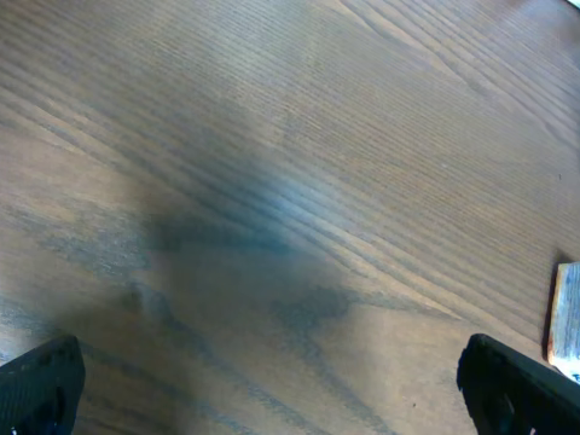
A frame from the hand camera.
[request] How far is the surface at (518, 126) away from the surface at (485, 354)? Use centimetres.
[reply] 27.9 centimeters.
[request] The surface at (518, 126) — depth? Use centimetres.
[reply] 31.0 centimeters.
[request] Camera-to-surface at (284, 56) range? Use centimetres.
[reply] 24.0 centimeters.
[request] Which of these is closer to the viewer: the surface at (186, 203) or the surface at (485, 354)?
[reply] The surface at (485, 354).
[request] Please report the distance between the lens and the surface at (423, 332). Use centimetres.
[reply] 21.5 centimeters.
[request] depth of the surface at (406, 373)
Use centimetres.
[reply] 20.4 centimeters.
